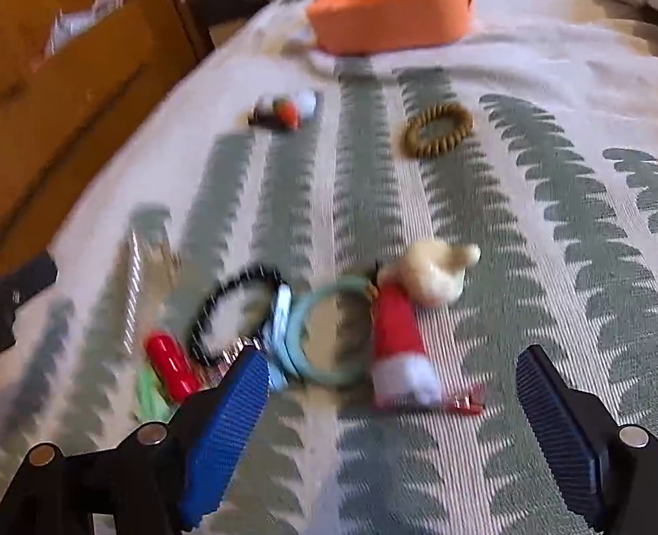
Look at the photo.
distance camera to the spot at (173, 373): 0.22 meters
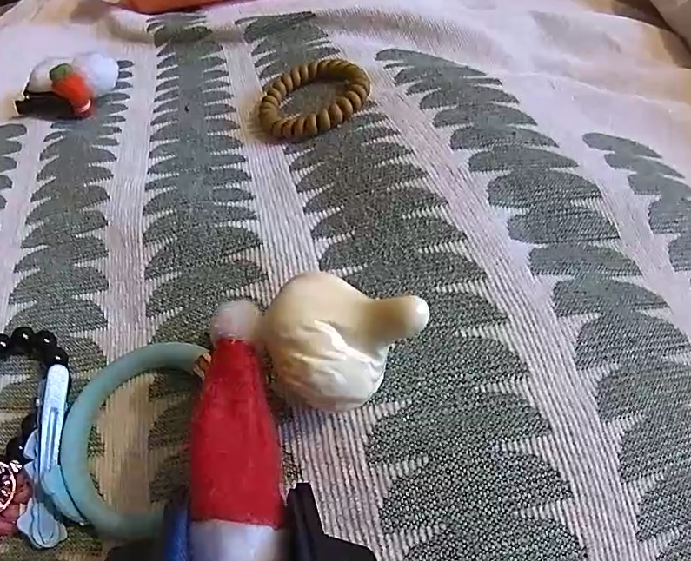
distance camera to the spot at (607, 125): 0.23 meters
